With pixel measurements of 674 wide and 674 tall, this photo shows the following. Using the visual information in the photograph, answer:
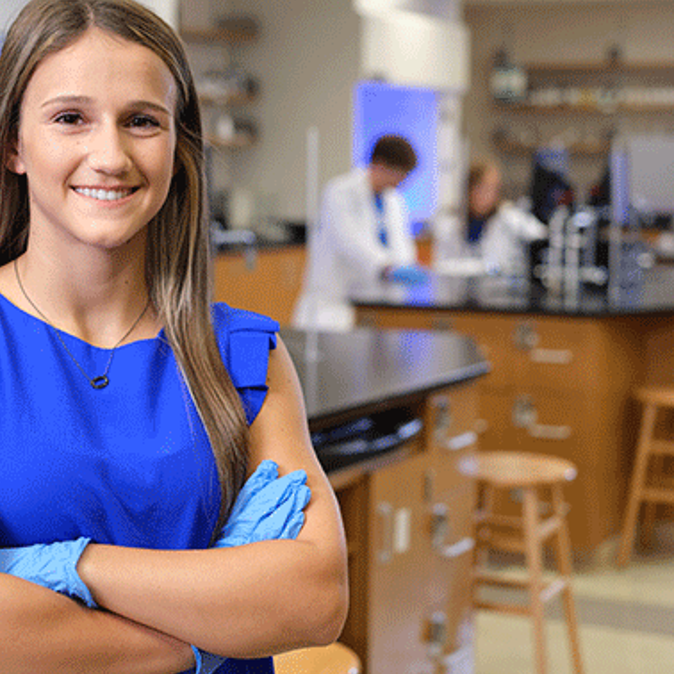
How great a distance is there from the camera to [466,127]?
12354 millimetres

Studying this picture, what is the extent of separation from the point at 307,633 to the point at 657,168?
20.7 ft

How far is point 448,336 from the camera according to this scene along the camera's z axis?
428 centimetres

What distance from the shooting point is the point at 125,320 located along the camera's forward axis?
140cm

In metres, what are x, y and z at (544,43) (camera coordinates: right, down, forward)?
(1.79, -2.53, 12.04)

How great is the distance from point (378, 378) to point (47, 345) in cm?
202

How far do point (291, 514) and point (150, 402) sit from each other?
0.18 metres

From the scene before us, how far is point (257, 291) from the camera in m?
8.19

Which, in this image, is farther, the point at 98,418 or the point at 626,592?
the point at 626,592

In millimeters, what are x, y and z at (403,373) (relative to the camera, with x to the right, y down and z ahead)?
(165, 90, 3431)

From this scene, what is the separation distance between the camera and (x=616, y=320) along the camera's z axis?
5.21 metres

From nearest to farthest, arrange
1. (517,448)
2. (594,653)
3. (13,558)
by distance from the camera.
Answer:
(13,558), (594,653), (517,448)

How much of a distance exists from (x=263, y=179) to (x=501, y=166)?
3398 mm

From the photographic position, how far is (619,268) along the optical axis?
6130mm

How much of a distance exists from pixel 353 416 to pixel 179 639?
5.75 feet

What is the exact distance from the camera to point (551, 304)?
17.3 feet

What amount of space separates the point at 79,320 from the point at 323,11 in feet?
27.1

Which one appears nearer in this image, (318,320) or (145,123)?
(145,123)

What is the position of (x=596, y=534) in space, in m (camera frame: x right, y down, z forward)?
(0.97, 0.74, 5.19)

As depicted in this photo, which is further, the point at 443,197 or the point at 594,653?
the point at 443,197

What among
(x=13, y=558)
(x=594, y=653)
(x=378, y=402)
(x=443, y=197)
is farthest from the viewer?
(x=443, y=197)

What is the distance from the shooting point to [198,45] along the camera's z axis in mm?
9691

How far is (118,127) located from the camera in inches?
52.4
